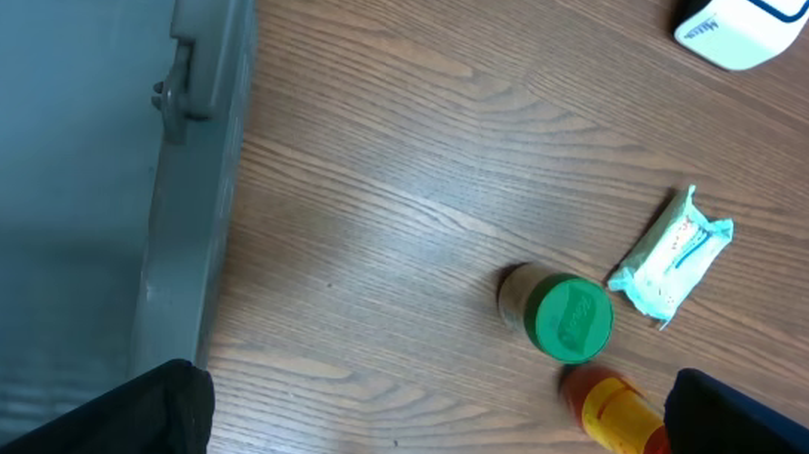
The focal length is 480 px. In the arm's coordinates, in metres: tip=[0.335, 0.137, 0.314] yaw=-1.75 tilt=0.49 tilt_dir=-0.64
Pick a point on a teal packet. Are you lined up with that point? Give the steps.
Teal packet: at (665, 264)
Going straight down, the gripper lands at: (346, 249)
Gap right in the picture ≈ 0.288 m
Gap up in the picture ≈ -0.013 m
Picture right, in the arm's axes = (cos(yaw), sin(yaw)) = (cos(-1.75), sin(-1.75)) = (-0.178, -0.984)
Picture up, in the arm's axes = (-sin(yaw), cos(yaw)) = (0.984, -0.178)
Move = gap right × picture right + gap up × picture up = 0.288 × (-0.178, -0.984) + (-0.013) × (0.984, -0.178) = (-0.064, -0.281) m
Goal = tip + move = (0.335, 0.137) + (-0.064, -0.281) = (0.271, -0.144) m
Distance to move = √((-0.064)² + (-0.281)²) = 0.288 m
Lined up (within 0.02 m)? 0.288 ≥ 0.02, so no
